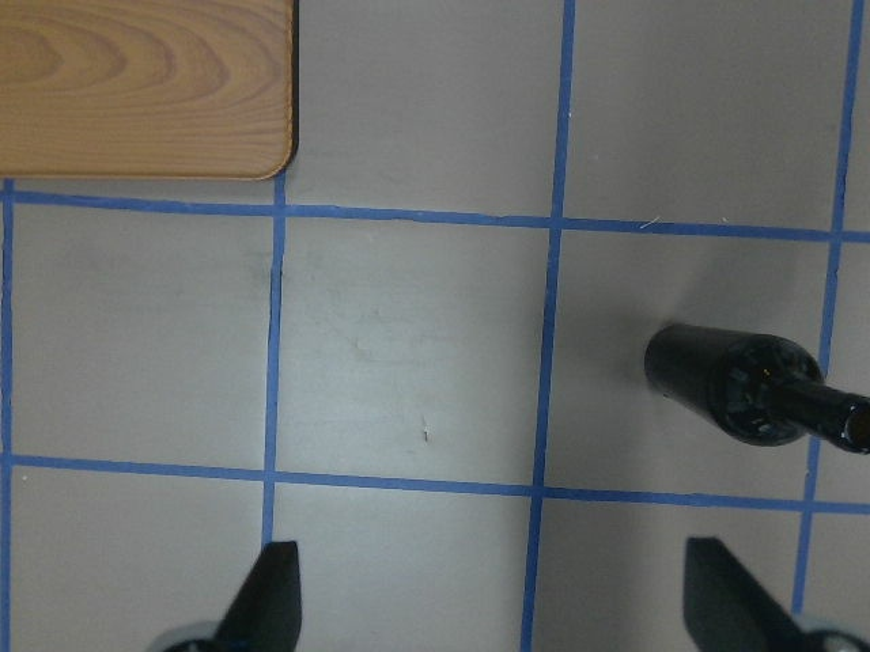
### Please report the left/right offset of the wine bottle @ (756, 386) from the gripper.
That's 18.1 centimetres right.

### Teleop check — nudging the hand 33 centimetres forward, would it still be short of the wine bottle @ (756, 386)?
No

